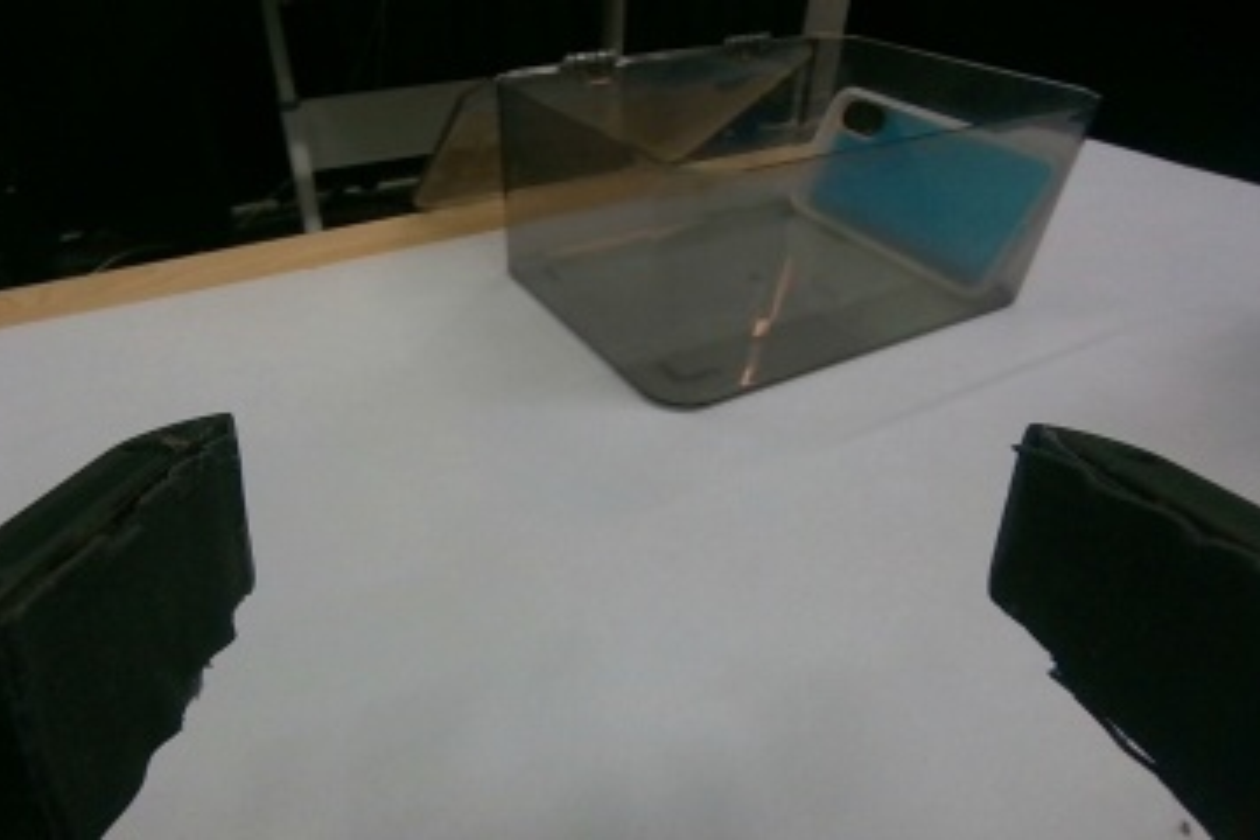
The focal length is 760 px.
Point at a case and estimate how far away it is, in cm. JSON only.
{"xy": [778, 194], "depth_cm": 26.7}
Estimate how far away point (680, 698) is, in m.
0.207
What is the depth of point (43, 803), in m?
0.057
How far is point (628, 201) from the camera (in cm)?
28.2
